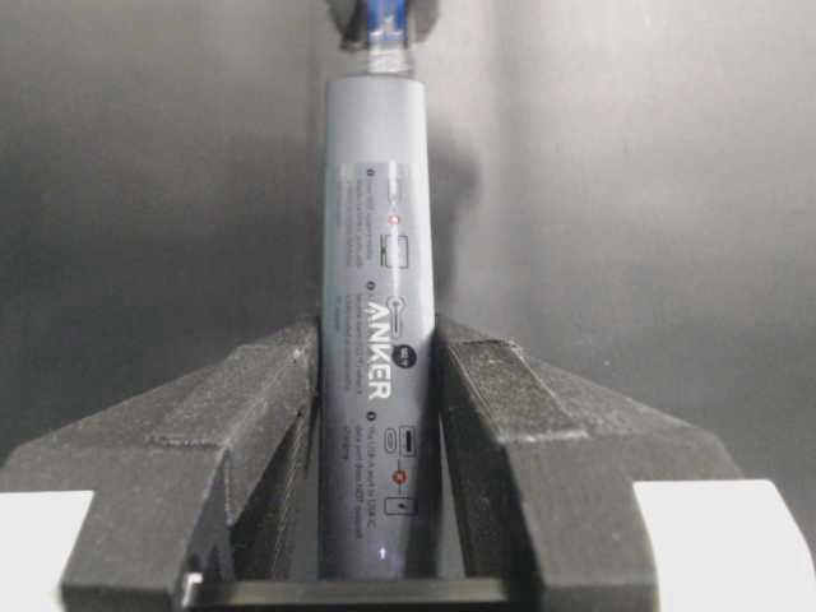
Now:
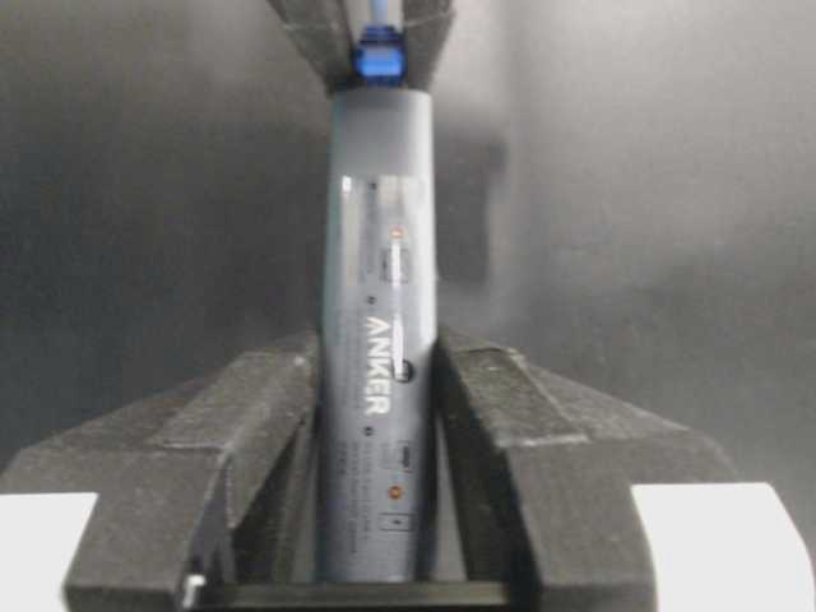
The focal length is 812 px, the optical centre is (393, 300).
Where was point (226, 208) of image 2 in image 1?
[237, 150]
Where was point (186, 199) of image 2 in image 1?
[202, 141]
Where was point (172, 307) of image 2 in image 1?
[184, 232]
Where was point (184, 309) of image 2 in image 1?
[194, 234]
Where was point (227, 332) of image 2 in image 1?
[233, 255]
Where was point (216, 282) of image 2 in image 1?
[225, 212]
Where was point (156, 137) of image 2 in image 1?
[177, 89]
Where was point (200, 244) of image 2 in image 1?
[213, 179]
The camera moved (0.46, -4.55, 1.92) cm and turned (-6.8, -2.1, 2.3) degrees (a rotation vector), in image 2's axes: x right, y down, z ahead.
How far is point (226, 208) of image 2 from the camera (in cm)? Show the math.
Same point in image 1: (237, 150)
Lens distortion: small
With the camera's turn undone = (237, 150) rotated by (6.8, 2.1, -2.3) degrees = (256, 55)
Disparity in y = 55 - 208 = -153 px
Pixels from centre = 55 - 300 = -245 px
Depth = (focal length * move down - pixels from centre * move ahead) / disparity = (812 * (-4.55) - (-245) * 1.92) / (-153) = (-3694.6 - (-470.4)) / (-153) = -3224.2 / (-153) = 21.1 cm
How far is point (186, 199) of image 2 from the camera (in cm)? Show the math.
Same point in image 1: (202, 141)
Lens distortion: small
With the camera's turn undone = (202, 141) rotated by (6.8, 2.1, -2.3) degrees = (220, 47)
Disparity in y = 47 - 199 = -152 px
Pixels from centre = 47 - 300 = -253 px
Depth = (focal length * move down - pixels from centre * move ahead) / disparity = (812 * (-4.55) - (-253) * 1.92) / (-152) = (-3694.6 - (-485.76)) / (-152) = -3208.84 / (-152) = 21.1 cm
